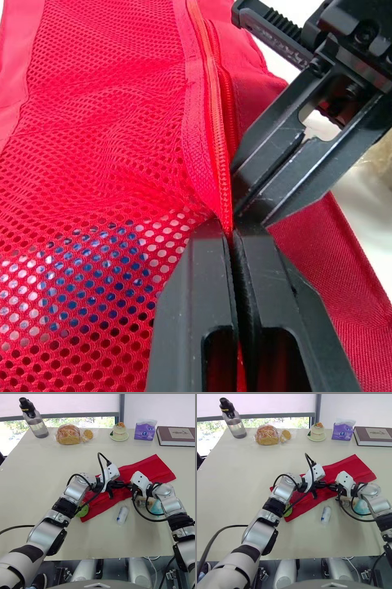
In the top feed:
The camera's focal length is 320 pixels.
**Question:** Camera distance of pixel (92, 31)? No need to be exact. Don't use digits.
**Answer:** Eighteen centimetres.

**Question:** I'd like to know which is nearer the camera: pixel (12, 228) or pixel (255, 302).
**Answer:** Pixel (255, 302).

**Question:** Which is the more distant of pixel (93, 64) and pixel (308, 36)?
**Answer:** Pixel (93, 64).

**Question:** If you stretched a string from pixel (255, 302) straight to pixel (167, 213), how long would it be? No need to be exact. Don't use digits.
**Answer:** Five centimetres.

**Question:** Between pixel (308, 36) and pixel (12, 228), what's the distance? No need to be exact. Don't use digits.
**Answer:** Thirteen centimetres.

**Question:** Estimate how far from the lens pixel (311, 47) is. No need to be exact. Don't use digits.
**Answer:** Eleven centimetres.

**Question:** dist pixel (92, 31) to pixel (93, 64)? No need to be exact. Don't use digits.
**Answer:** Three centimetres.

